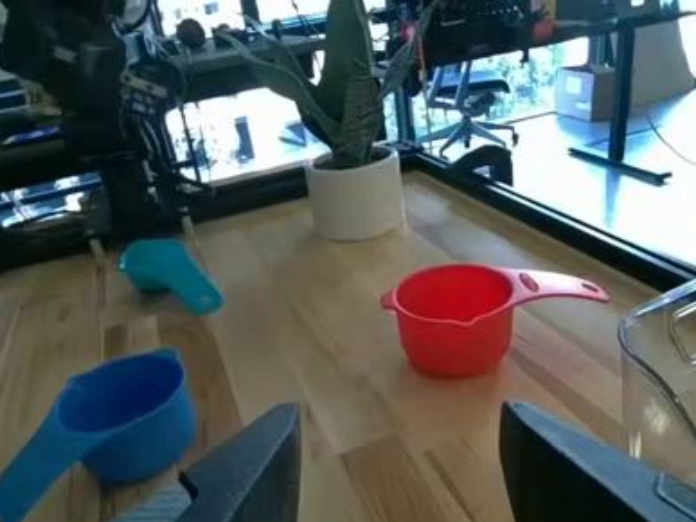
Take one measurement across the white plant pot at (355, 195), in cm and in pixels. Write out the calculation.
Physical size: about 9.5 cm
Edges: (312, 201), (402, 188)
Apparent size = sqrt((402 - 312)^2 + (201 - 188)^2) = 91 px
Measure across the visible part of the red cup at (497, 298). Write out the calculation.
Physical size: about 10.9 cm
Edges: (403, 346), (549, 273)
Apparent size = sqrt((549 - 403)^2 + (346 - 273)^2) = 163 px
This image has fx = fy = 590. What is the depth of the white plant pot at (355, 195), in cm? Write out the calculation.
Distance = focal length * physical size / apparent size = 590 * 9.5 / 91 = 61.6 cm
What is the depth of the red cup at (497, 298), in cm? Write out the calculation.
Distance = focal length * physical size / apparent size = 590 * 10.9 / 163 = 39.5 cm
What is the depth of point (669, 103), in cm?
422.8
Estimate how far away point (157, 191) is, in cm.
71.1
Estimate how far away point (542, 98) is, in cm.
383.1
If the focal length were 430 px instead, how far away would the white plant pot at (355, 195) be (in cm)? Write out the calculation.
Distance = focal length * physical size / apparent size = 430 * 9.5 / 91 = 44.9 cm
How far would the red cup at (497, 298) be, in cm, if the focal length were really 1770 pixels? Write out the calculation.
Distance = focal length * physical size / apparent size = 1770 * 10.9 / 163 = 118.4 cm
